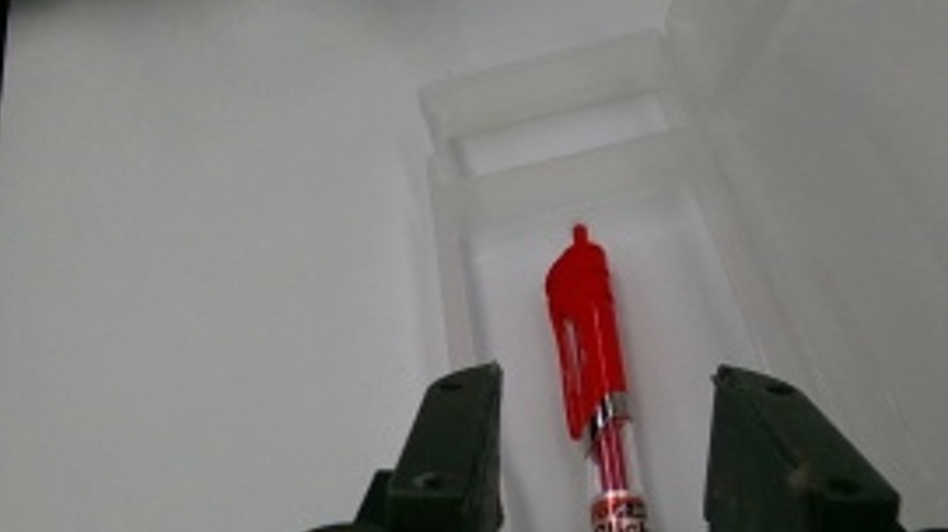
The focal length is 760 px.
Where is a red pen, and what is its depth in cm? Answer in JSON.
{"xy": [578, 295], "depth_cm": 18.3}
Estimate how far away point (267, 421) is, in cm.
19.0
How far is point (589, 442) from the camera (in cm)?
16.5
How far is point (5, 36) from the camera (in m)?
0.346
